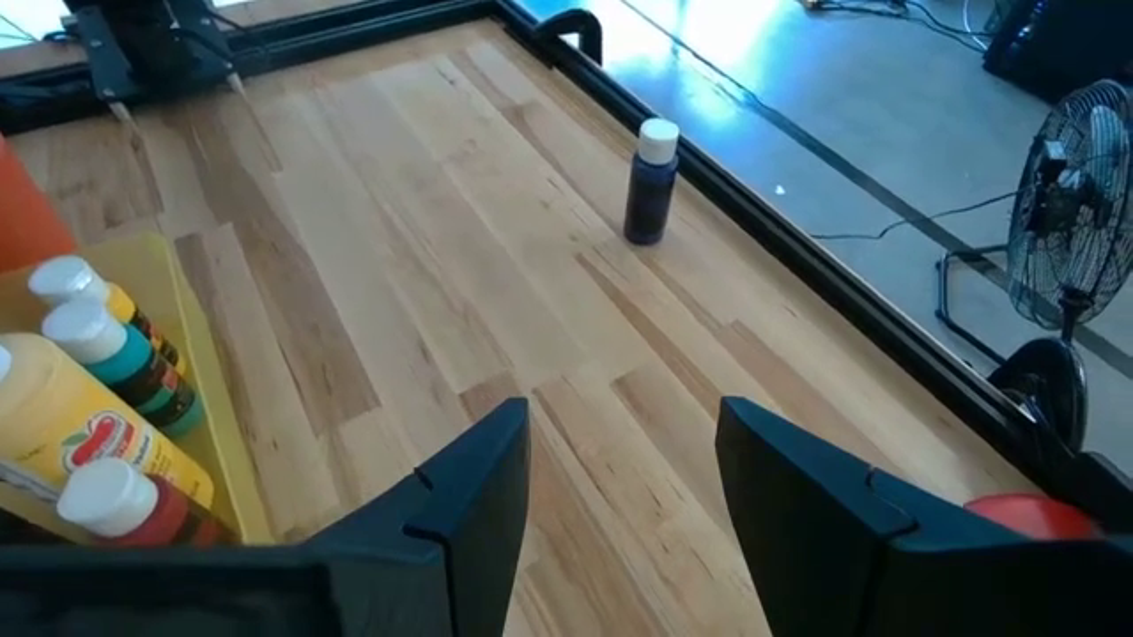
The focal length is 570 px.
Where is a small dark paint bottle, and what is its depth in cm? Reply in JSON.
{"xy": [655, 158], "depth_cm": 40.5}
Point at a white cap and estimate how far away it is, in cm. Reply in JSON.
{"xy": [108, 498], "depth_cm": 22.9}
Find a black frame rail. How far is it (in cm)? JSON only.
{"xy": [48, 98], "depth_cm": 53.5}
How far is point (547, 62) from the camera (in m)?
0.643
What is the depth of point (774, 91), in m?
2.228
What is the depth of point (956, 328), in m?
1.512
